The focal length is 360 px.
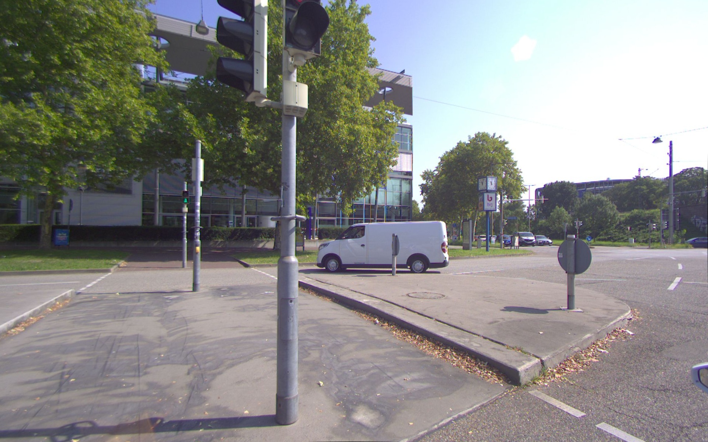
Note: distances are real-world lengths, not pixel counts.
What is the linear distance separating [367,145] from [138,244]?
18.6 meters

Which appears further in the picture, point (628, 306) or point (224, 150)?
point (224, 150)

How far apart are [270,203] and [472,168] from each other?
28545 millimetres

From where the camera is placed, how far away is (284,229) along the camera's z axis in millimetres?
2787

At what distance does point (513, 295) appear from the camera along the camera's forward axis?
6.93 meters

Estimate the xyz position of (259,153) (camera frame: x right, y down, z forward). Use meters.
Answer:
(-5.18, -3.60, 19.23)

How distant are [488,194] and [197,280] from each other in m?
21.7

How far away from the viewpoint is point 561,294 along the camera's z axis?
7.23 m

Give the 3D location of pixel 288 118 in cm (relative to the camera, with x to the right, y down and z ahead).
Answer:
(-52, -77, 275)

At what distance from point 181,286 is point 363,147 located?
1329 centimetres

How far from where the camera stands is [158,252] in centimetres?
2059

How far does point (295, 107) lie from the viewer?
2.70 metres

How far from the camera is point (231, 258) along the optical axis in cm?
1842

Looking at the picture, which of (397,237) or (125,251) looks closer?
(397,237)

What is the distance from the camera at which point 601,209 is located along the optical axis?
62545 millimetres

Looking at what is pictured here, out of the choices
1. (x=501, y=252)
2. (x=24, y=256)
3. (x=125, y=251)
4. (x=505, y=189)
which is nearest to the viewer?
(x=24, y=256)

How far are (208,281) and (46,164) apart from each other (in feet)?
37.4

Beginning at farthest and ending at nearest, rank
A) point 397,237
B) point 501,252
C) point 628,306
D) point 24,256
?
1. point 501,252
2. point 24,256
3. point 397,237
4. point 628,306

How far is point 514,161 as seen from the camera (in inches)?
2086

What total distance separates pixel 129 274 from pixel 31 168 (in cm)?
823

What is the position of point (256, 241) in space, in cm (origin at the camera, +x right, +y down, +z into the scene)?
(-846, 144, 3060)

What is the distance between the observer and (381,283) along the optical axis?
8747mm

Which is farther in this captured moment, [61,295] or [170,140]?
[170,140]
